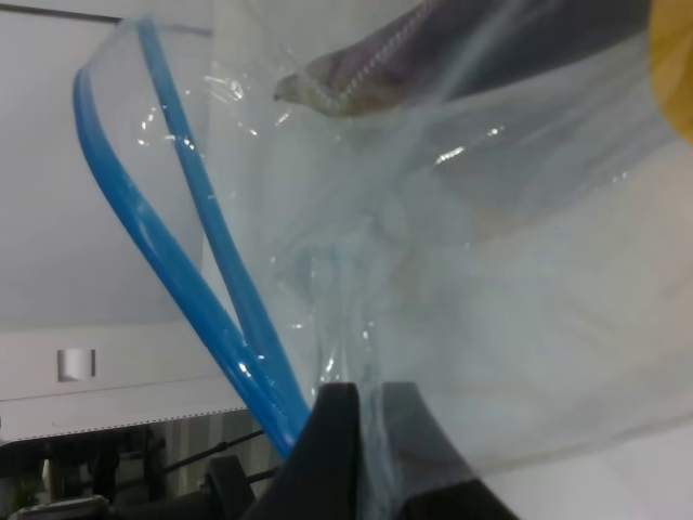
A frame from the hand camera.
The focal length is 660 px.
For this image, determine the depth of the surface at (101, 371). I need it in millimetres.
1327 millimeters, roughly.
camera to the surface at (158, 354) longer than camera to the surface at (2, 126)? Reply YES or NO.
YES
In terms of depth, which comes first from the camera: the surface at (2, 102) or the surface at (140, 373)?
The surface at (2, 102), by the look of it.
Measure the surface at (158, 354) to the surface at (101, 371), straight line. I need it in millimetres.
Looks like 115 millimeters.
If you stretched a string from the surface at (560, 416) straight to the surface at (2, 102), how long would it be? I need it in millimetres.
Around 688 millimeters.
Camera distance of the surface at (560, 416)? I need it in millimetres.
Maybe 255 millimeters.
